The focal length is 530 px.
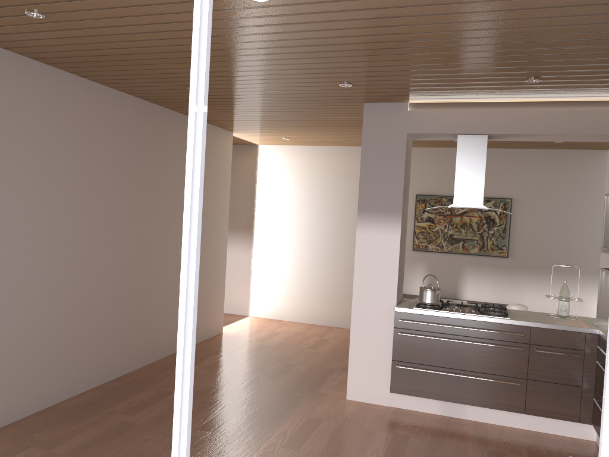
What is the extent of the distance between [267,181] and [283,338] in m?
2.51

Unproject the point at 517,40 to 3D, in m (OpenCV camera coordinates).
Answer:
(1.18, -1.04, 2.92)

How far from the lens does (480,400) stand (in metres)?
4.39

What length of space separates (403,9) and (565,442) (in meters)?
3.53

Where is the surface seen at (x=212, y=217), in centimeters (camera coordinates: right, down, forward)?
(-117, -14, 666)

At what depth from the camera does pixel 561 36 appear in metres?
2.81

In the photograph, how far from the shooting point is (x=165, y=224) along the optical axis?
5672mm

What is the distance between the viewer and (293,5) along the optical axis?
2.60 meters

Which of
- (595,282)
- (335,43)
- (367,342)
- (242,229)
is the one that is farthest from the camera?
(242,229)

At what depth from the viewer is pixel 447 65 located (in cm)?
347

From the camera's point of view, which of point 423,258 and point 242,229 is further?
point 242,229

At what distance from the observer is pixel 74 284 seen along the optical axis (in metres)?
4.44

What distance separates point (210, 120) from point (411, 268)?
3.48 m

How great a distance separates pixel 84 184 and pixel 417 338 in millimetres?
3141

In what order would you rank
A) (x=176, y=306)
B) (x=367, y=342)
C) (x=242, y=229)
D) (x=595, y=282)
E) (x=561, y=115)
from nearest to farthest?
(x=561, y=115) → (x=367, y=342) → (x=176, y=306) → (x=595, y=282) → (x=242, y=229)

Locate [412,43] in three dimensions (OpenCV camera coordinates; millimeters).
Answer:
(626, -1074, 3058)

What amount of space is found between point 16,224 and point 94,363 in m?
1.55

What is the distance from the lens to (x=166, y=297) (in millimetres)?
5793

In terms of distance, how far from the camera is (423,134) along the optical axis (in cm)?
466

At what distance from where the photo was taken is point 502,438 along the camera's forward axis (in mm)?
4143

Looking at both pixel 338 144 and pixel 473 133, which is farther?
pixel 338 144

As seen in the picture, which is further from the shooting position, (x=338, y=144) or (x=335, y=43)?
(x=338, y=144)

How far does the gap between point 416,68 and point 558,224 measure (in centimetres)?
436
